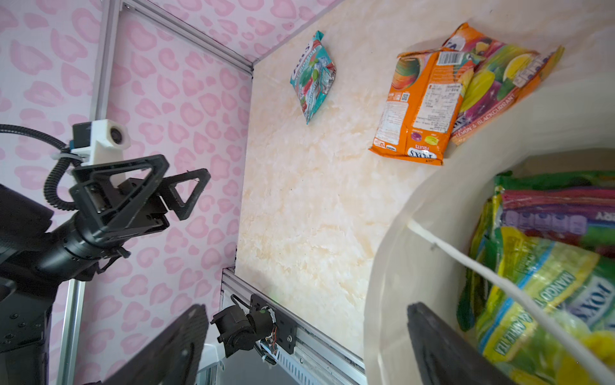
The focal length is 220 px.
<question>To get to the fruit-printed pouch seen at (312, 78), must the orange pouch seen at (432, 76) move right or left in the picture?</question>
<answer>Left.</answer>
<question>Is the orange pouch seen at (432, 76) too wide to fit in a gripper that opens to 30 centimeters?</question>
<answer>No.</answer>
<question>Along the camera's depth axis, is the fruit-printed pouch seen at (312, 78) closer or farther than the orange pouch seen at (432, 76)?</question>
<answer>Farther.</answer>
